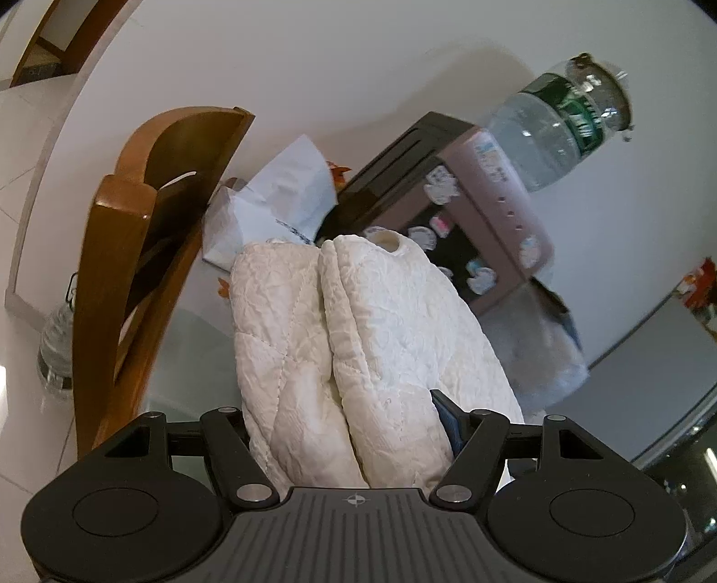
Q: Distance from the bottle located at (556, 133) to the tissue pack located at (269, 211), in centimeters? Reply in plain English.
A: Straight-line distance, the tissue pack located at (269, 211) to the bottle located at (556, 133): 45.6 cm.
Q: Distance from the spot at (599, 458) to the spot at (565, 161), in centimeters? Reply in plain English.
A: Straight-line distance, the spot at (565, 161) to the spot at (599, 458): 54.4 cm.
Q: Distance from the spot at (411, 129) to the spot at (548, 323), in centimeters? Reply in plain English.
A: Straight-line distance, the spot at (548, 323) to the spot at (411, 129): 40.6 cm.
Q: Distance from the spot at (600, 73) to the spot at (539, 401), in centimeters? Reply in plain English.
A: Straight-line distance, the spot at (539, 401) to the spot at (600, 73): 61.0 cm.
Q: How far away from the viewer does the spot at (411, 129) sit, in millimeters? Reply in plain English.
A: In this image, the depth of the spot at (411, 129) is roughly 483 mm.
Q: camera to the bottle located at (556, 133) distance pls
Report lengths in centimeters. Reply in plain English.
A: The distance from the camera to the bottle located at (556, 133) is 43.8 cm.
